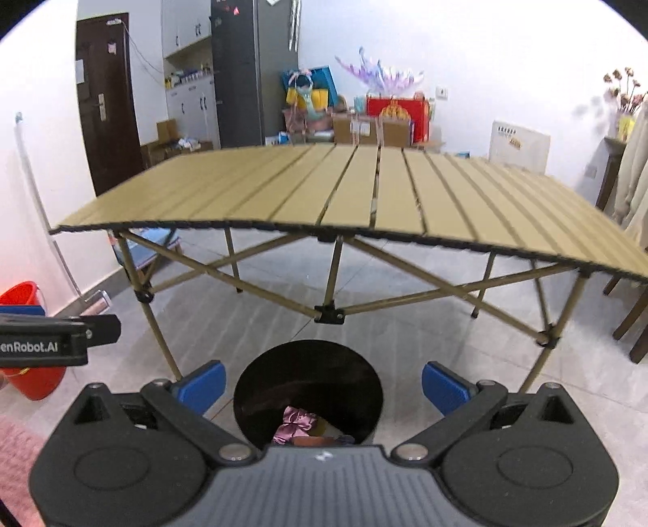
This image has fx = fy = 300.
The scene depth at the spot at (96,200) is 0.537 metres.
In terms of distance to the camera, between the spot at (388,398) and the spot at (427,208) the larger belongs to the spot at (388,398).
The nearer to the camera, of the spot at (378,298) and the spot at (486,368), is the spot at (486,368).
As the crow flies, the spot at (378,298) to the spot at (96,200) is 0.907 metres.
The spot at (395,337) sits 0.878 metres from the camera.
The spot at (430,406) lies at roughly 0.681 metres from the camera.
The direct distance between the spot at (430,406) and the spot at (388,398) works out to 0.110 metres.
